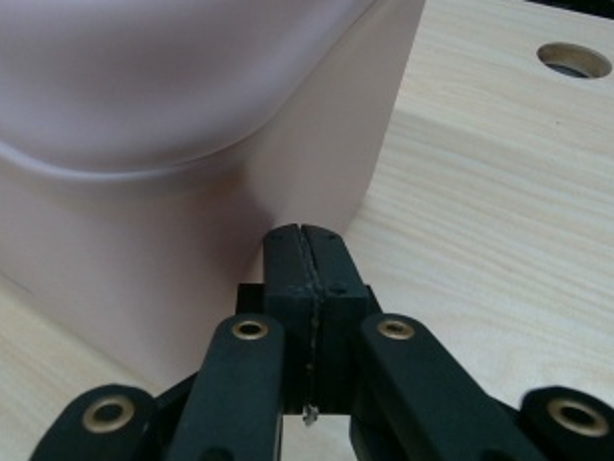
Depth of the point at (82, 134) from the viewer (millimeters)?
62 millimeters
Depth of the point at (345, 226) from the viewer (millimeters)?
213 millimeters
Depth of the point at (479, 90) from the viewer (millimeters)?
307 millimeters
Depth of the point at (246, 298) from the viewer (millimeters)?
88 millimeters
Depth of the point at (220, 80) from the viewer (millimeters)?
67 millimeters
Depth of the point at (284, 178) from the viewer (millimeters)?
93 millimeters
